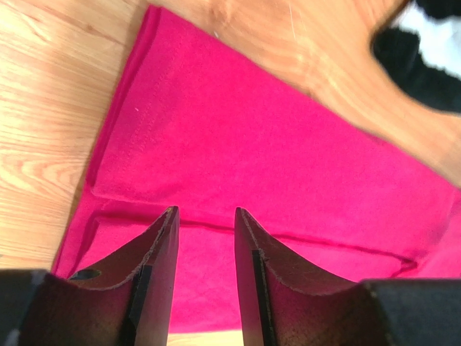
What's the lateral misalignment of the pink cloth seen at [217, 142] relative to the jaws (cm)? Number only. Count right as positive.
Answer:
+0.7
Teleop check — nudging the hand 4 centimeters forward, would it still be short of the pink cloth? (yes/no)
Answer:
Yes
